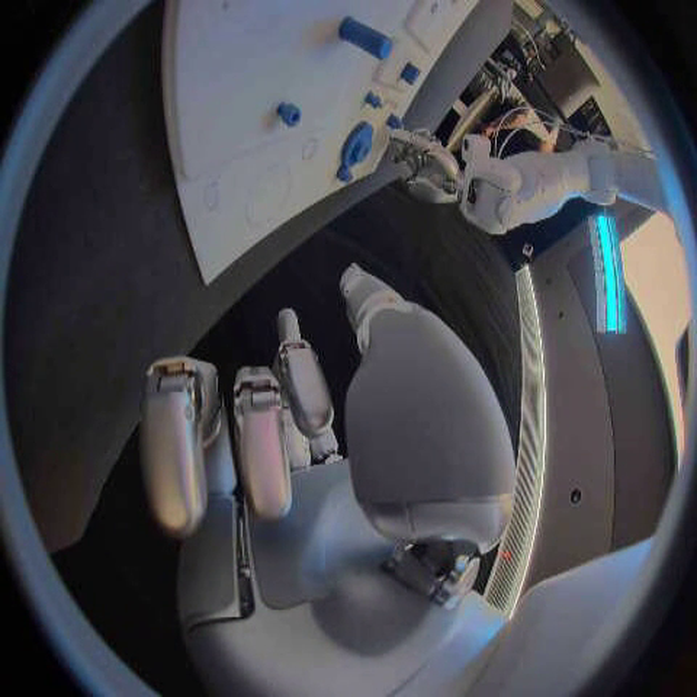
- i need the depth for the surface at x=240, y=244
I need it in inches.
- about 7.5 in
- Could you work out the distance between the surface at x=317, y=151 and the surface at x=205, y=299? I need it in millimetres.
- about 196 mm
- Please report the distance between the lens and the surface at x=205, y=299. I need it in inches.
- about 8.0 in
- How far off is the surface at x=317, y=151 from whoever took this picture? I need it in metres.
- about 0.185 m
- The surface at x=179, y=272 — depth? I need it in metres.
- about 0.139 m
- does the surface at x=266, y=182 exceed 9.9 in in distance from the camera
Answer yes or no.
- no
